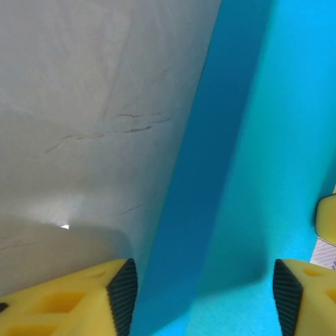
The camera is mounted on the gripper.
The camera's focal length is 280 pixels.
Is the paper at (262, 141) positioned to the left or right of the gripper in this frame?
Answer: Right.
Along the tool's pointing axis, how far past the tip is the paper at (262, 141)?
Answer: ~13 mm.
